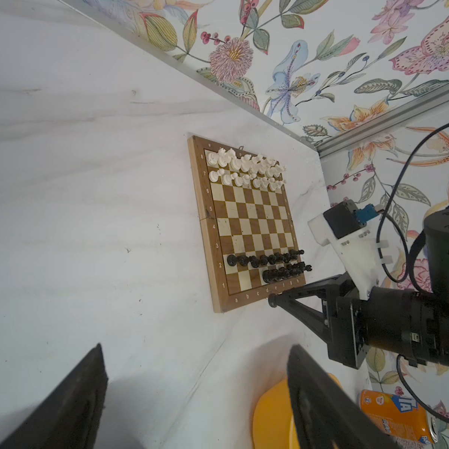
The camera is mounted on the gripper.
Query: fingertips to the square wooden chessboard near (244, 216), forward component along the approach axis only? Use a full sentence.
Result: Counting only the direction the gripper points, the square wooden chessboard is ahead of the jaw tips by 30.6cm.
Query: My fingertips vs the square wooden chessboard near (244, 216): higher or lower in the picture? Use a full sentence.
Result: The fingertips are lower in the picture.
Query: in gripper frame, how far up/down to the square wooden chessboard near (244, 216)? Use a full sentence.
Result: The gripper's vertical error to the square wooden chessboard near (244, 216), expressed in its own frame, is 9.3cm down.
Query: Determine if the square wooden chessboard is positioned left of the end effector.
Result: No
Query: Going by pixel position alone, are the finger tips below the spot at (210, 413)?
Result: No.
